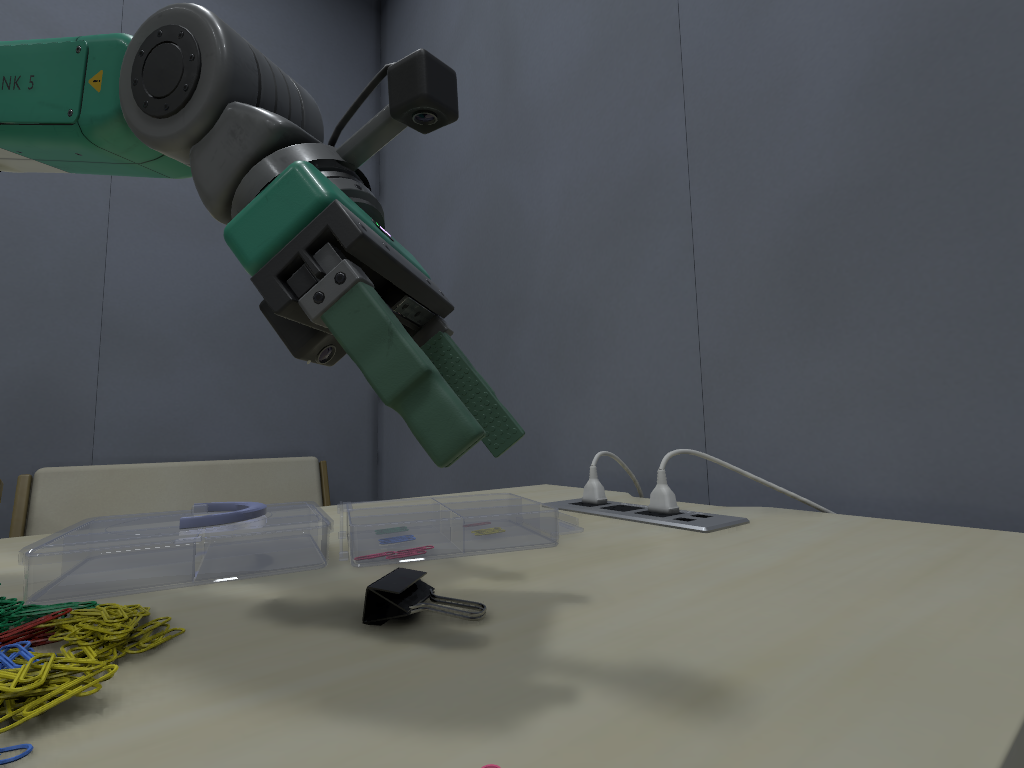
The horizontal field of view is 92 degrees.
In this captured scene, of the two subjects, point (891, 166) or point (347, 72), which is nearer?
point (891, 166)

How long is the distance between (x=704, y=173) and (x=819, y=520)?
0.462 meters

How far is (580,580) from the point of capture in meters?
0.274

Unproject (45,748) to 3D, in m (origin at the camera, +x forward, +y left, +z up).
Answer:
(0.133, 0.126, -0.099)

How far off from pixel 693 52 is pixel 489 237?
20.40 inches

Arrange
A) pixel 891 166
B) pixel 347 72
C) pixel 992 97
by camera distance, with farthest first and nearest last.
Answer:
pixel 347 72, pixel 891 166, pixel 992 97

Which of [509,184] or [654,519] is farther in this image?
[509,184]

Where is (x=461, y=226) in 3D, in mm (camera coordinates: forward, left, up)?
(1182, 122, 380)

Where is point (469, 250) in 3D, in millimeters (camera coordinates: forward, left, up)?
(1146, 99, 312)

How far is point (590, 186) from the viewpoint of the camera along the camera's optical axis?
0.834 meters

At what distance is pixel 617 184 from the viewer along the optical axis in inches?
30.89

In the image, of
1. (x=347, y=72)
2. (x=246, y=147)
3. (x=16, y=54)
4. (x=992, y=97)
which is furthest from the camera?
(x=347, y=72)

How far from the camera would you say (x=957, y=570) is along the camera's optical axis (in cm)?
27.8

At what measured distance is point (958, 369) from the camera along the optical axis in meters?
0.444

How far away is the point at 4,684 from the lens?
0.146 metres

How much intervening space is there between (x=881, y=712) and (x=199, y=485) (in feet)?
4.441

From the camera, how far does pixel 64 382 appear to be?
1.121 meters

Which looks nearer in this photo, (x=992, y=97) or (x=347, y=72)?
(x=992, y=97)

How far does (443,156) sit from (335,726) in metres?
1.333

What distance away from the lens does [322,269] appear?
0.616ft

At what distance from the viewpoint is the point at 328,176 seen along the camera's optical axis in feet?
0.748

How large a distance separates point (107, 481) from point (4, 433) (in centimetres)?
22.9

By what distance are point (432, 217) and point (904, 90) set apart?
40.59 inches
